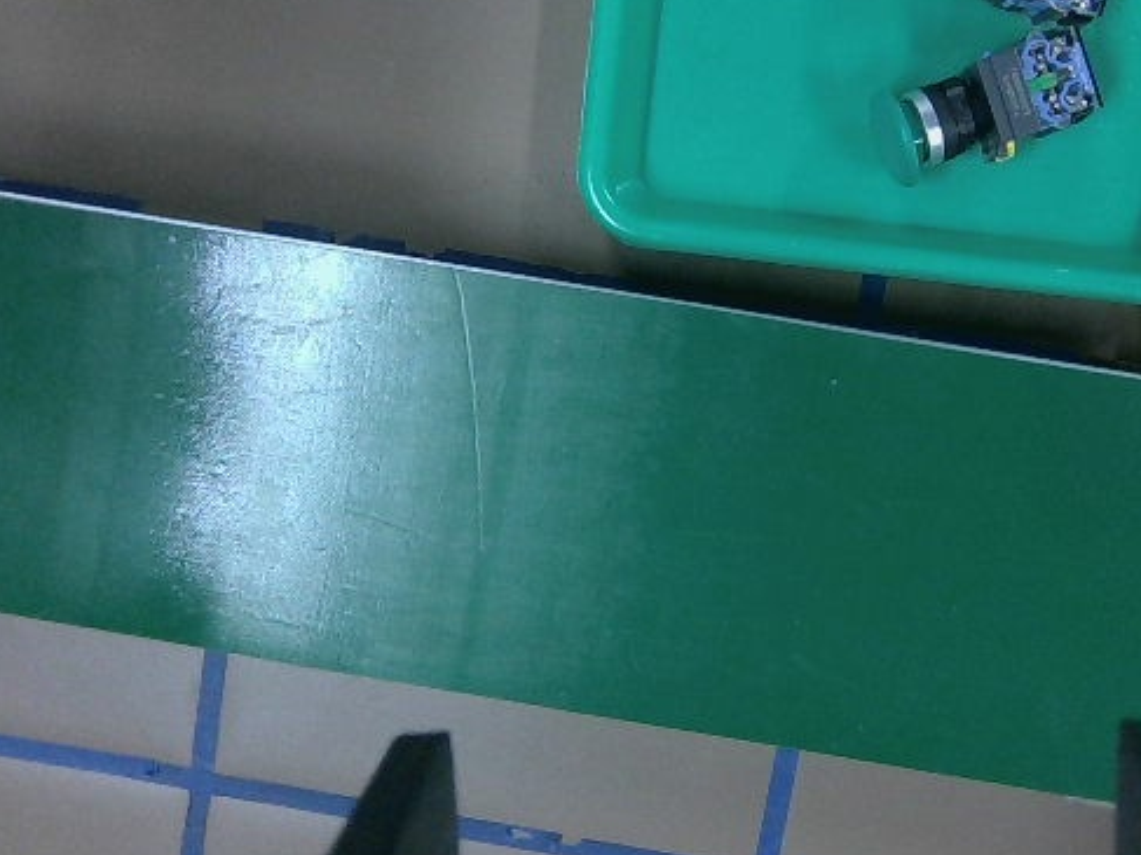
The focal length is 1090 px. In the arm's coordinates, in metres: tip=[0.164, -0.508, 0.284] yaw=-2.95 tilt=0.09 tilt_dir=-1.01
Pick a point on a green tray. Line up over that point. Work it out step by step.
Green tray: pixel (741, 33)
Going straight down, the gripper lands at: (756, 507)
Gap right in the image ≈ -0.001 m
Gap up in the image ≈ 0.179 m
Image right, in the arm's axes = (cos(yaw), sin(yaw)) = (cos(-2.95), sin(-2.95)) = (-0.982, -0.190)
Image up, in the arm's axes = (-sin(yaw), cos(yaw)) = (0.190, -0.982)
Move = gap right × image right + gap up × image up = -0.001 × (-0.982, -0.190) + 0.179 × (0.190, -0.982) = (0.035, -0.176) m
Goal = tip + move = (0.164, -0.508) + (0.035, -0.176) = (0.199, -0.684) m
Length of the move = √(0.035² + (-0.176)²) = 0.179 m
Lined up before the move (within 0.02 m)? 0.179 ≥ 0.02, so no
